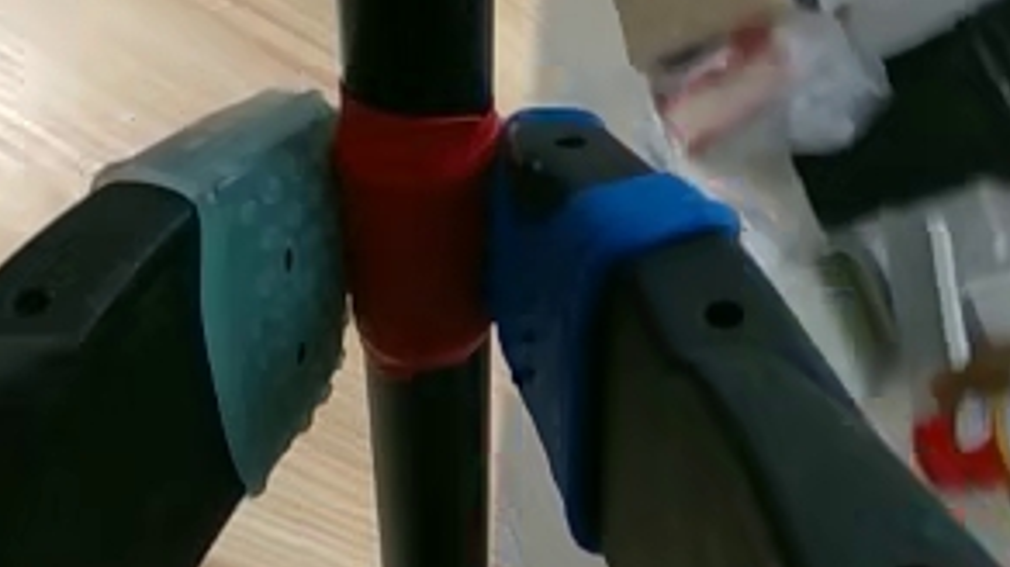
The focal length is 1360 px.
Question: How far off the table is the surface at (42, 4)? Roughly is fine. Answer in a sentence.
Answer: Its height is 0 mm.

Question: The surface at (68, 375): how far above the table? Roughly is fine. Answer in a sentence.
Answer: It's 256 mm up.

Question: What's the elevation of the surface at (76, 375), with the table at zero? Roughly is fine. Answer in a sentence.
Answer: It's 256 mm up.

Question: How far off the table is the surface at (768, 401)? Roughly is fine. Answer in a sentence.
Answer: It's 288 mm up.

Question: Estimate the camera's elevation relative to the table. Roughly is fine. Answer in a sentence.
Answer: It's 328 mm up.

